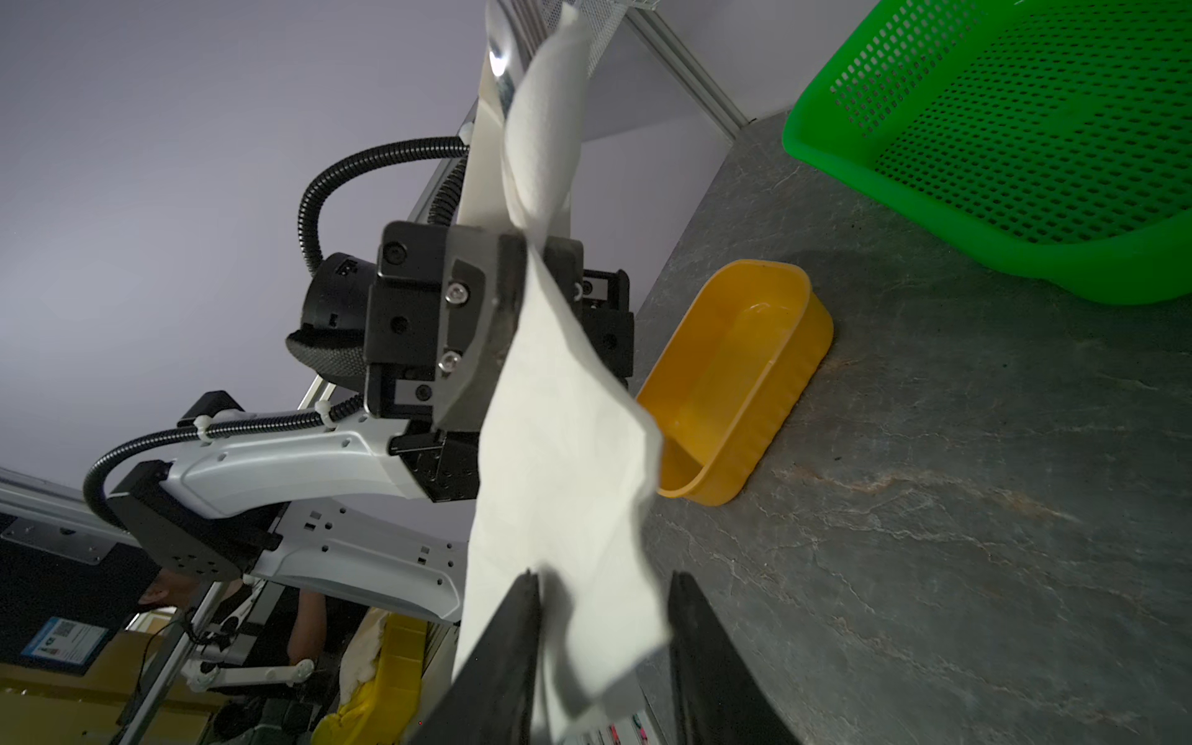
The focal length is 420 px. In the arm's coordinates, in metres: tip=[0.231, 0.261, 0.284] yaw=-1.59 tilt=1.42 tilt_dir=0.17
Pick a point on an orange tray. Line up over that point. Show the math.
Orange tray: at (751, 339)
Going straight down, the gripper lands: below the picture
Error right in the picture ≈ -0.044 m
Error up in the picture ≈ 0.344 m
Picture right, in the arm's axes = (cos(yaw), sin(yaw)) = (cos(-1.59), sin(-1.59)) = (-0.019, -1.000)
Picture up, in the arm's axes = (-sin(yaw), cos(yaw)) = (1.000, -0.019)
Move = error right × picture right + error up × picture up = -0.044 × (-0.019, -1.000) + 0.344 × (1.000, -0.019) = (0.345, 0.037) m
New position = tip + move = (0.231, 0.261) + (0.345, 0.037) = (0.576, 0.298) m
Distance to move = √(0.345² + 0.037²) = 0.347 m
Already lined up (within 0.02 m)? 0.347 ≥ 0.02, so no
